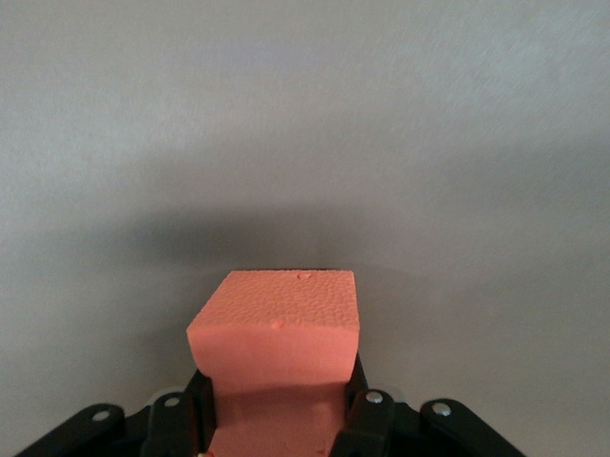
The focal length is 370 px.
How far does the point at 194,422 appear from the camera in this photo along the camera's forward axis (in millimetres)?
109

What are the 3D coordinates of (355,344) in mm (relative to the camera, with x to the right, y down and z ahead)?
(15, 36, 116)

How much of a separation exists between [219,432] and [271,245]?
0.316ft

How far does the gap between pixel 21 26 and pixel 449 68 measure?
8.72 inches

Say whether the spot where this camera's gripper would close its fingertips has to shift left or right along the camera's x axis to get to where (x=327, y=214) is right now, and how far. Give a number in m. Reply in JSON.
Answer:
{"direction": "right", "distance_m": 0.021}

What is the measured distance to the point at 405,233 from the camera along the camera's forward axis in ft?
0.626

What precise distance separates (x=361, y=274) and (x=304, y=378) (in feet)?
0.288

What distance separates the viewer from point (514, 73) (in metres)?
0.169

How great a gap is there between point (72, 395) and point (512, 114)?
0.308 meters

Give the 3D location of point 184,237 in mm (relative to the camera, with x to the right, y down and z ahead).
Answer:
(-69, 4, 207)

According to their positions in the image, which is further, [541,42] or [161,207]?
[161,207]

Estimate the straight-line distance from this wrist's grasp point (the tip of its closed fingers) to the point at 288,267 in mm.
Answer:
56

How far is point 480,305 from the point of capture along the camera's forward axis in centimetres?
19.3

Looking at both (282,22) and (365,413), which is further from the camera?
(282,22)

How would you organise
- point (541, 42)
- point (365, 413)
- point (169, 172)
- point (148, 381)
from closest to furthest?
point (365, 413) < point (541, 42) < point (169, 172) < point (148, 381)

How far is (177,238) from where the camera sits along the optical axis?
20.8 cm

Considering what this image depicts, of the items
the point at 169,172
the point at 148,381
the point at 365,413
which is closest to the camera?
the point at 365,413

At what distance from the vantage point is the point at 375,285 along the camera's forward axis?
7.81 inches

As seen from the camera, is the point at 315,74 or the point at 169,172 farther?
the point at 169,172

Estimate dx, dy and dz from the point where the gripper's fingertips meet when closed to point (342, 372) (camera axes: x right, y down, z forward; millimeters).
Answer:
(22, -14, -45)

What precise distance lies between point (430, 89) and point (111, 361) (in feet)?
0.797

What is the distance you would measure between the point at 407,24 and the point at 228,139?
103 millimetres

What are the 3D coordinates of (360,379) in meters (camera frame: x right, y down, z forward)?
(0.019, 0.052, 0.128)

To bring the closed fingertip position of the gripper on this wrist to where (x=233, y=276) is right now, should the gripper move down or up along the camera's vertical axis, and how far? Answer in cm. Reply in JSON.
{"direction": "up", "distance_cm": 3.9}

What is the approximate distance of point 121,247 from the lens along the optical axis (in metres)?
0.214

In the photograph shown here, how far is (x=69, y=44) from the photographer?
7.60 inches

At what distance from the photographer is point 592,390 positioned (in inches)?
7.67
